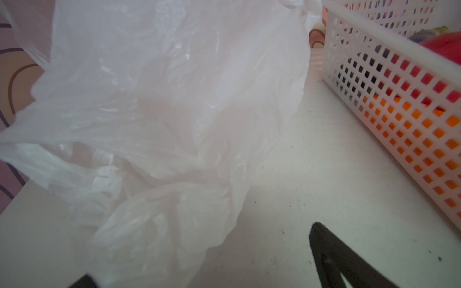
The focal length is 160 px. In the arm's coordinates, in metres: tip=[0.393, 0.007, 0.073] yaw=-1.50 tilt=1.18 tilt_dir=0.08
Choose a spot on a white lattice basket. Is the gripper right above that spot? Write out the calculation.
White lattice basket: at (397, 84)
Where the gripper would land: (232, 253)
Offset right in the image ≈ 0.164 m
Offset up in the image ≈ 0.117 m
Image right, in the arm's axes = (cos(yaw), sin(yaw)) = (cos(-1.50), sin(-1.50)) = (0.071, -0.997)
Image up, in the arm's axes = (-sin(yaw), cos(yaw)) = (0.997, 0.071)
Move = offset right · image right + offset up · image up = 0.164 · (0.071, -0.997) + 0.117 · (0.997, 0.071) = (0.128, -0.155) m
New position = tip + move = (0.393, 0.007) + (0.128, -0.155) = (0.521, -0.148) m
Length of the move = √(0.128² + (-0.155)²) = 0.201 m
Lined up (within 0.02 m)? 0.201 ≥ 0.02, so no
